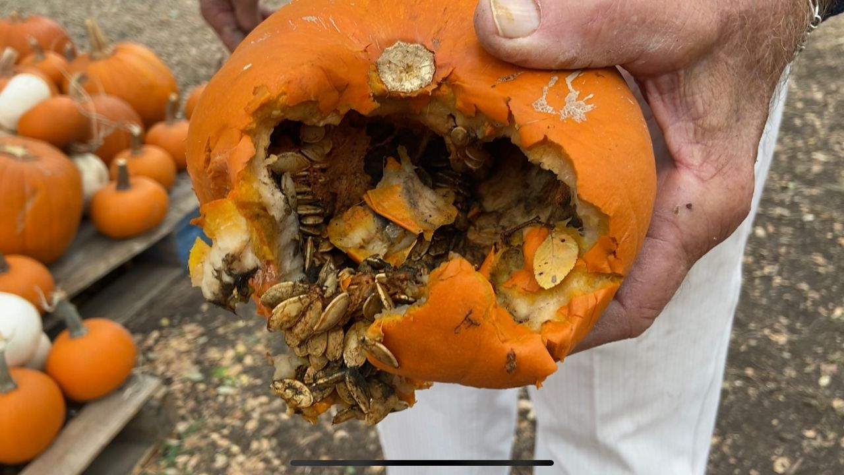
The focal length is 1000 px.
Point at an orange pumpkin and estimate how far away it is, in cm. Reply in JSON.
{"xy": [126, 74], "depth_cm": 196.4}
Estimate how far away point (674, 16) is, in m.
0.76
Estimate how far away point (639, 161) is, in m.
0.74
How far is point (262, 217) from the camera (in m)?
0.75
